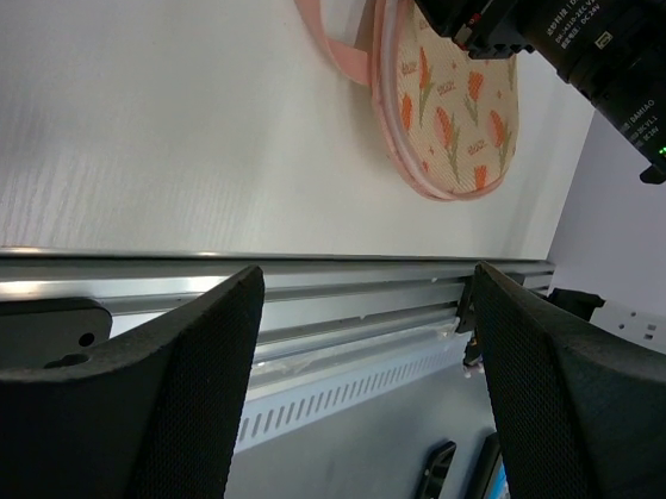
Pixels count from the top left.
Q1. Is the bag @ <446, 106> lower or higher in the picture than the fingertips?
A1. higher

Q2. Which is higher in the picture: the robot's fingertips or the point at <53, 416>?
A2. the robot's fingertips

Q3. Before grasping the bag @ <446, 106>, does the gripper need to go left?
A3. no

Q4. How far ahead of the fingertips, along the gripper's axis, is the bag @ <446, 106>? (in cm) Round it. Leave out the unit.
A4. 20

